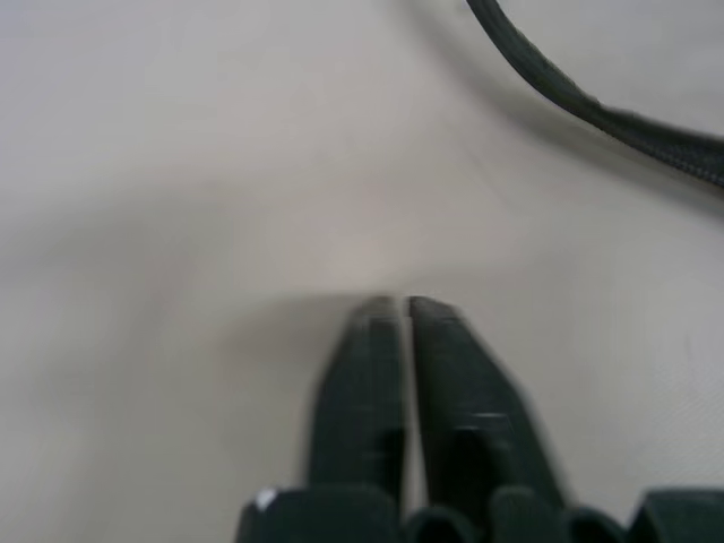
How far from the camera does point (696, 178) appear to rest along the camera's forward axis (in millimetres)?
112

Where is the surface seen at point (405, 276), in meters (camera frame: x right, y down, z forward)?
(0.011, 0.001, 0.109)

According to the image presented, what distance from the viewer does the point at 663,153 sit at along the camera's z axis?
11.2 cm

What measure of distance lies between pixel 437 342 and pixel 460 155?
66 millimetres

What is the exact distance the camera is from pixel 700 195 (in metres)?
0.112

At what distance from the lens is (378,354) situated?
74mm

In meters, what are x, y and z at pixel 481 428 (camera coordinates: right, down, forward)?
(0.017, 0.022, 0.063)

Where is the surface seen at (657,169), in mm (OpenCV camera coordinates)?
(77, -27, 115)

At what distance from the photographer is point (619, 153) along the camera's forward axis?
11.8cm

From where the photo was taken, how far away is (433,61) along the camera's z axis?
13.5 centimetres

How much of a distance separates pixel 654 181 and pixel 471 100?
5.3cm

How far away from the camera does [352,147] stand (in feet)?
0.421

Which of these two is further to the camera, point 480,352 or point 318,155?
point 318,155

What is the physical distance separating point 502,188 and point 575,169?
0.020 meters

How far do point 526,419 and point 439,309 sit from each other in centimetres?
2.7

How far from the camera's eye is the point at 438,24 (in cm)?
13.9

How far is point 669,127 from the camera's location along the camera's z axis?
11.3 cm
